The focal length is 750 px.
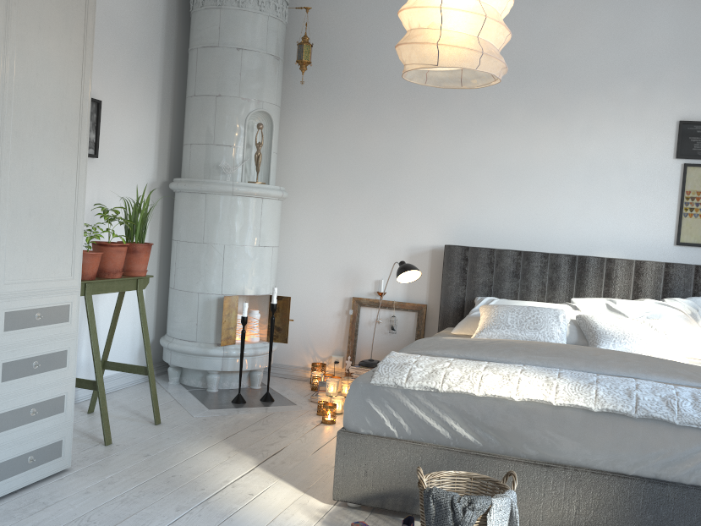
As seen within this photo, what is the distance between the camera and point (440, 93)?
502cm

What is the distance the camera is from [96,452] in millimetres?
3477

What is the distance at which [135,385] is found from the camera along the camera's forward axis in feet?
15.9

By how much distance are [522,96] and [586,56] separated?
0.46 meters

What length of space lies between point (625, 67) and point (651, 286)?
4.52ft

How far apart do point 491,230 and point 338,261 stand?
109 cm

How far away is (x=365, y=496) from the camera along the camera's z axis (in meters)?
2.94

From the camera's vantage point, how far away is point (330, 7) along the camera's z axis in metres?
5.25

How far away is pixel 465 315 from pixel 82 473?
8.39ft

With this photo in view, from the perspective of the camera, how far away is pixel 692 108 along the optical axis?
4.54 meters

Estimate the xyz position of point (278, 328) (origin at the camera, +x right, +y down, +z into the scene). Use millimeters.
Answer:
(-475, 434, 4975)

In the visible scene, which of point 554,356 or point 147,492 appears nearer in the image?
point 147,492

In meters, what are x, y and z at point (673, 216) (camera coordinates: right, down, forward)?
(2.00, -0.29, 4.59)

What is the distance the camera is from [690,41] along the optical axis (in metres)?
4.53

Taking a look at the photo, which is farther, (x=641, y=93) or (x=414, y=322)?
(x=414, y=322)

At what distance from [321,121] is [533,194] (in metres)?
1.56

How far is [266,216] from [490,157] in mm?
1521

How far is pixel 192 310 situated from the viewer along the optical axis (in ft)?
15.7

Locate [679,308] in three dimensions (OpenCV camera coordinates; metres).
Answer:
(1.89, 0.26, 4.25)

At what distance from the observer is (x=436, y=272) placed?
5060 millimetres

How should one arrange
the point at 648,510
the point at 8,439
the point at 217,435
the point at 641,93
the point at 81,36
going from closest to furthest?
the point at 648,510 → the point at 8,439 → the point at 81,36 → the point at 217,435 → the point at 641,93

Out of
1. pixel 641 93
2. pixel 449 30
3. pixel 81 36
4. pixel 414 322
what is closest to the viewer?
pixel 449 30

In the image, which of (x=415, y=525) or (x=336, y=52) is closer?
(x=415, y=525)
